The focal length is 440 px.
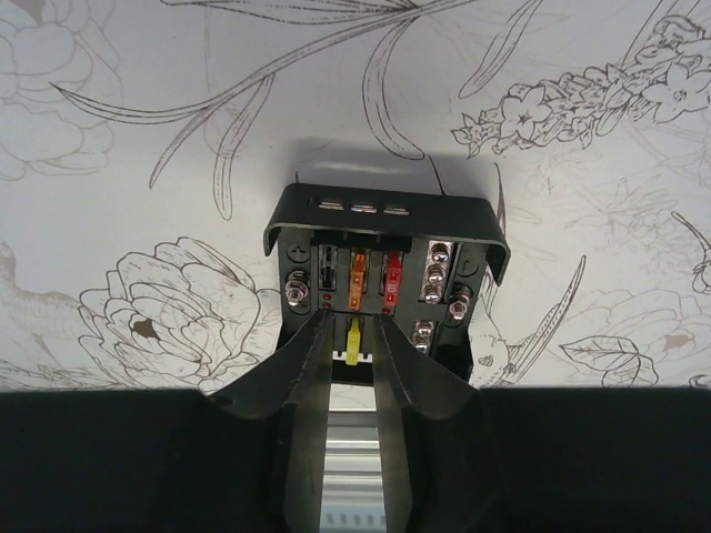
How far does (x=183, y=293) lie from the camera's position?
220 mm

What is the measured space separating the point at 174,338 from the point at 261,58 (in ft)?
0.519

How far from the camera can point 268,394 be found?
0.256 feet

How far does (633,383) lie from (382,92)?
0.690 ft

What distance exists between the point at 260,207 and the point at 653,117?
0.505ft

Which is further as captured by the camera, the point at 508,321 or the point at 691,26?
the point at 508,321

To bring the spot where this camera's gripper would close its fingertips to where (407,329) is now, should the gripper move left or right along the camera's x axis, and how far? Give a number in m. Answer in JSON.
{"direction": "right", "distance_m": 0.028}

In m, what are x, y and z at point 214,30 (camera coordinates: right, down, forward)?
(-0.048, -0.081, 0.146)

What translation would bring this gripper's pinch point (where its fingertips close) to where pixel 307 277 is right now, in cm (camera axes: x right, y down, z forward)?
(-1.4, -1.4, 2.8)

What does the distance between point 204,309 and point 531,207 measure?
165mm

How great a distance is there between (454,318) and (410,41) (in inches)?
4.19

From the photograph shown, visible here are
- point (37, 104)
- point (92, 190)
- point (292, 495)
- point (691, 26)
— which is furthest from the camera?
point (92, 190)

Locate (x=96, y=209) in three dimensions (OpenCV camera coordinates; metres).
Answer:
(-0.116, -0.026, 0.192)

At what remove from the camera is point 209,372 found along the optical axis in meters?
0.256

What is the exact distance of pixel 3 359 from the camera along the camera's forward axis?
0.857 ft

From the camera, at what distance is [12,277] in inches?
8.68

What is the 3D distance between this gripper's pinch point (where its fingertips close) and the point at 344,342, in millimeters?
45

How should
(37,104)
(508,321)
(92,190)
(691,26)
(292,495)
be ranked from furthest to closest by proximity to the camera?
(508,321)
(92,190)
(37,104)
(691,26)
(292,495)

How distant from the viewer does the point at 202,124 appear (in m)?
0.166

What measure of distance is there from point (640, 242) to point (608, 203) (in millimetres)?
27

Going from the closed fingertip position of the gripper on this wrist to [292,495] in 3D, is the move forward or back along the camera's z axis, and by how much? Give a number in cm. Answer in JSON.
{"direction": "back", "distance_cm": 8.2}

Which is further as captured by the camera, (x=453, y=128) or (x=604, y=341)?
(x=604, y=341)

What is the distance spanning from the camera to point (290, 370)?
9.2 centimetres

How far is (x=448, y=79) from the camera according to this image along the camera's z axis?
0.496 feet

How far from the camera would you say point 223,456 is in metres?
0.044

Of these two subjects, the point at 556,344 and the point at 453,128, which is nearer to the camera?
the point at 453,128

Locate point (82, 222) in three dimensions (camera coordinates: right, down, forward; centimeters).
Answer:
(-12.5, -2.1, 19.7)
